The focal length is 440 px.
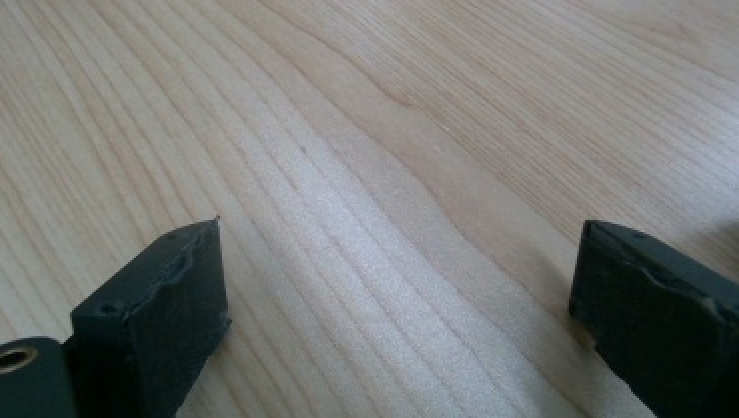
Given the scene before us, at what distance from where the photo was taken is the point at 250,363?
9.4 centimetres

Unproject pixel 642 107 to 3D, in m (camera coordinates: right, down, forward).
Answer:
(0.082, -0.031, 0.132)

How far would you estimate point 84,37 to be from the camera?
0.475 feet

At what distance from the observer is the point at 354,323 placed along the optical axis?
9.9 cm

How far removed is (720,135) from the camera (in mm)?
127

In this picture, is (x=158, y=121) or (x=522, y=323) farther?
(x=158, y=121)

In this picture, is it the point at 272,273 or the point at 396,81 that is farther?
the point at 396,81

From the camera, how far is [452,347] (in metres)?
0.096

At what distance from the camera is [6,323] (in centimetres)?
9.7

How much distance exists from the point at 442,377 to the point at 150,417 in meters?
0.058

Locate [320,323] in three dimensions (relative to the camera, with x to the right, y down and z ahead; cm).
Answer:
(-1.1, 2.6, 9.8)

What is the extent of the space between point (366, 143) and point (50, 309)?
88 mm

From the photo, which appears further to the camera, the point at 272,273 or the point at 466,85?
the point at 466,85

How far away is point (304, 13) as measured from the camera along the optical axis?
5.97 inches

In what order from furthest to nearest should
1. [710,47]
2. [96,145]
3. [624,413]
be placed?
[710,47] → [96,145] → [624,413]

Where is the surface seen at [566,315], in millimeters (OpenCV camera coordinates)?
(45, 25, 100)

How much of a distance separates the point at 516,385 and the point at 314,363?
0.144ft

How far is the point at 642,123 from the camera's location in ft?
0.423

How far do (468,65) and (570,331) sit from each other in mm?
86

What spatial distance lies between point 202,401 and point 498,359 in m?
0.064

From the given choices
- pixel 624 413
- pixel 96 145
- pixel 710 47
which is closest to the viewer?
pixel 624 413

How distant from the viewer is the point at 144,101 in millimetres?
131

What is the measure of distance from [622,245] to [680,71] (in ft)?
0.317
